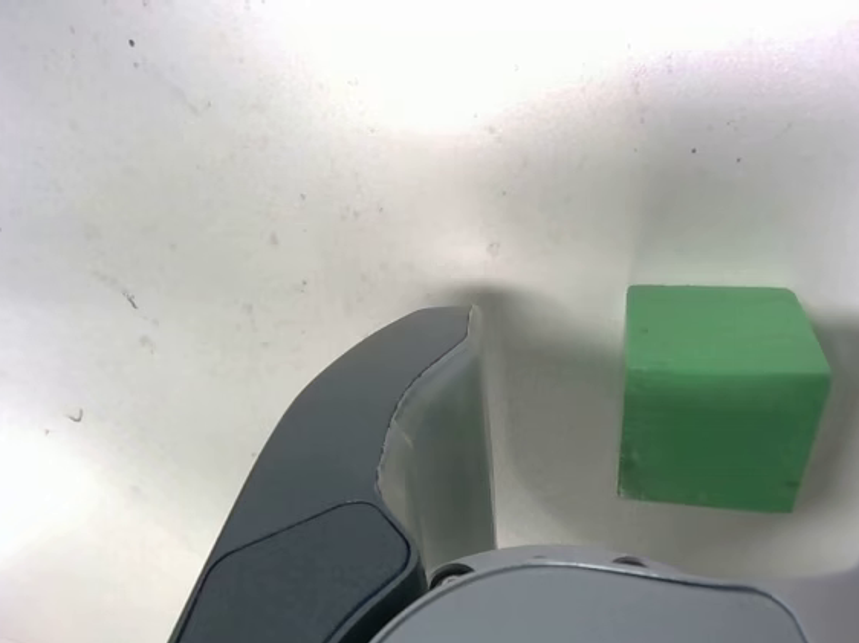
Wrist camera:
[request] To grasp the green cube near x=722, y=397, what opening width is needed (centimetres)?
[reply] 4.0
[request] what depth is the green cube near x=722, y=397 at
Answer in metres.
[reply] 0.125
